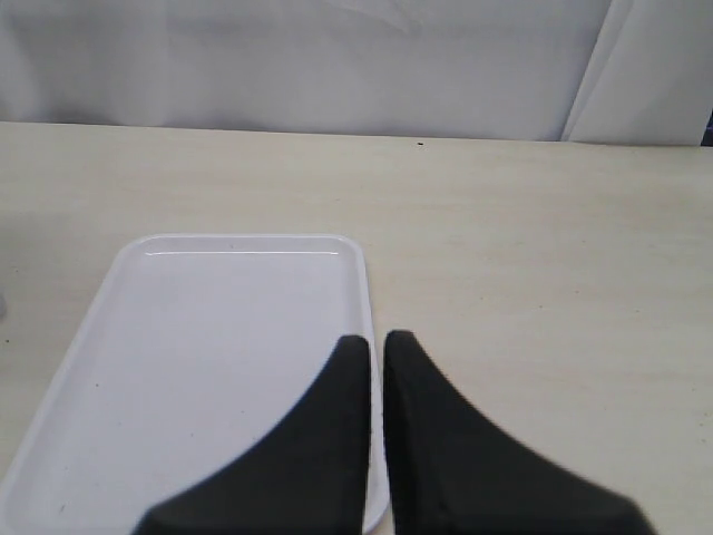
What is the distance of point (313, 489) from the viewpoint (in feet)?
0.195

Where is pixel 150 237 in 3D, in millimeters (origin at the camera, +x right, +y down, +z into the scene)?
(-170, -7, 459)

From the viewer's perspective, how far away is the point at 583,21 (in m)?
0.586

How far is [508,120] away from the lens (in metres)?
0.663

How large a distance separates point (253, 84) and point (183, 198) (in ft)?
0.606

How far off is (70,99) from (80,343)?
0.411m

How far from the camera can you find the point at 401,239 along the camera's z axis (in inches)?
19.34

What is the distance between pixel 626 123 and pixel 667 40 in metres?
0.098

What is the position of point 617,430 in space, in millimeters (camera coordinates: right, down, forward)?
(158, 110, 333)

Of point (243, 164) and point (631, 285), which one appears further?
point (243, 164)

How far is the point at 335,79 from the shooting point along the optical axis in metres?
0.634

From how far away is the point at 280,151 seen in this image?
62.8cm

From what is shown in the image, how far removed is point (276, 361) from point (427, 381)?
288mm

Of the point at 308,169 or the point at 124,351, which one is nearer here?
the point at 124,351

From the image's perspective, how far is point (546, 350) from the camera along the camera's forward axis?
38.5 centimetres

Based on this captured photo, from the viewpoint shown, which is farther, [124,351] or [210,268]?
[210,268]

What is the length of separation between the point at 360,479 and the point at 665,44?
666 mm

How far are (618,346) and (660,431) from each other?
0.072m

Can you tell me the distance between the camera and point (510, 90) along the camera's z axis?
2.096 feet

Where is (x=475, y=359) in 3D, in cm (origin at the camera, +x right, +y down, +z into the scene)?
(8.2, 7.7, 37.4)

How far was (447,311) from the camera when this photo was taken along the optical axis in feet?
1.351

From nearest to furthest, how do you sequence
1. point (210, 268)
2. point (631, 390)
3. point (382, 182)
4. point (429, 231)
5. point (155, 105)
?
point (631, 390), point (210, 268), point (429, 231), point (382, 182), point (155, 105)

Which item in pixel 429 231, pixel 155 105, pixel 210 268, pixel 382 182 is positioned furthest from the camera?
pixel 155 105
